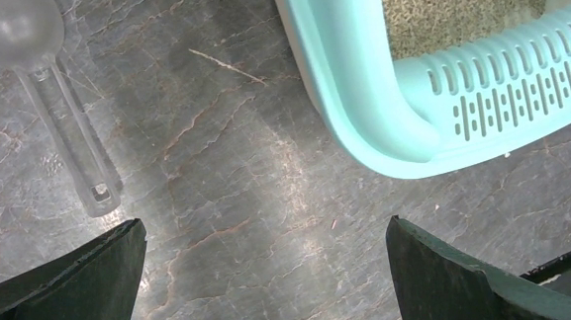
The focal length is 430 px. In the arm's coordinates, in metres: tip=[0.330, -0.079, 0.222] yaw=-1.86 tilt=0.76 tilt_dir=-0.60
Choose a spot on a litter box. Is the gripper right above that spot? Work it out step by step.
Litter box: pixel (428, 113)
Going straight down, the gripper lands at: (193, 153)
Offset right in the picture ~ 0.145 m
Offset up in the picture ~ 0.036 m
Picture right, in the arm's axes = (cos(yaw), sin(yaw)) = (cos(-1.86), sin(-1.86)) = (-0.285, -0.958)
Picture up, in the arm's axes = (-sin(yaw), cos(yaw)) = (0.958, -0.285)
Move = offset right * picture right + offset up * picture up = 0.145 * (-0.285, -0.958) + 0.036 * (0.958, -0.285) = (-0.007, -0.149) m
Target = tip + move = (0.330, -0.079) + (-0.007, -0.149) = (0.323, -0.228) m
Distance to move = sqrt((-0.007)**2 + (-0.149)**2) = 0.149 m
Lined up (within 0.02 m)? 0.149 >= 0.02, so no
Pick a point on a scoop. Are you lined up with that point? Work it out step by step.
Scoop: pixel (9, 21)
Going straight down, the gripper lands at: (193, 153)
Offset right in the picture ~ -0.115 m
Offset up in the picture ~ 0.091 m
Picture right, in the arm's axes = (cos(yaw), sin(yaw)) = (cos(-1.86), sin(-1.86)) = (-0.285, -0.958)
Picture up, in the arm's axes = (-sin(yaw), cos(yaw)) = (0.958, -0.285)
Move = offset right * picture right + offset up * picture up = -0.115 * (-0.285, -0.958) + 0.091 * (0.958, -0.285) = (0.120, 0.084) m
Target = tip + move = (0.330, -0.079) + (0.120, 0.084) = (0.450, 0.005) m
Distance to move = sqrt(0.120**2 + 0.084**2) = 0.146 m
Lined up (within 0.02 m)? 0.146 >= 0.02, so no
